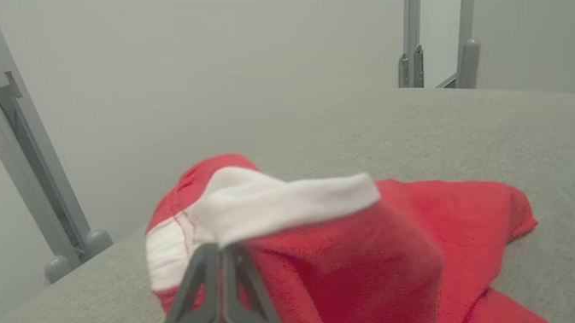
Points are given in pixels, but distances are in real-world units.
Q1. Length of the straight line joining point column 545, row 238 and point column 118, row 292?
A1. 29.2 centimeters.

Q2. Can you tell me whether point column 538, row 200 or point column 570, row 37 is closer to the camera?
A2. Point column 538, row 200.

Q3. Which is more close to camera, point column 122, row 120 or point column 139, row 308?
A3. Point column 139, row 308.

Q4. camera to point column 108, row 255 distance pls
A4. 36.1 centimeters.

Q5. Give me the direct distance from point column 570, row 37 to point column 538, row 200.
A5. 78.5 centimeters.

Q6. If I'm looking through this camera, how far away is point column 118, row 292?
A6. 29.6 centimeters.

Q7. What's the z-distance of point column 545, row 238 from the camera?
A7. 28.3 centimeters.

